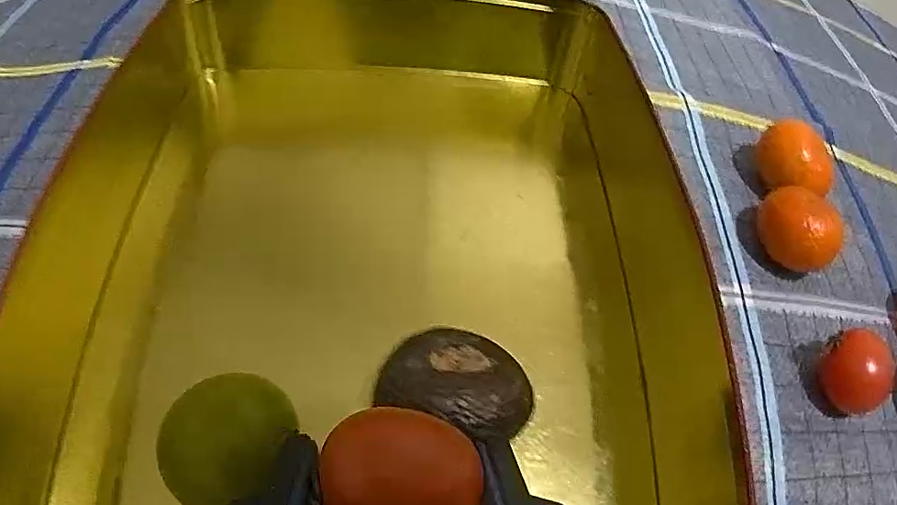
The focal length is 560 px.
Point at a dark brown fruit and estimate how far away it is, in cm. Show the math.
Location: (454, 379)
Edge pixels: (387, 356), (534, 405)
Span in the image = sqrt((534 - 387)**2 + (405 - 356)**2) = 155 px
Actual span ~ 3.9 cm
Depth = focal length * actual span / span in the image = 560 * 3.9 / 155 = 14.1 cm
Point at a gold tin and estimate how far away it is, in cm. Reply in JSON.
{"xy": [374, 33], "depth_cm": 21.8}
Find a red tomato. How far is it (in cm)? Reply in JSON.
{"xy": [399, 478], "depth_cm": 9.8}
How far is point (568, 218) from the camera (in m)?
0.20
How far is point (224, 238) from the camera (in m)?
0.19
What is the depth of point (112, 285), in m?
0.17
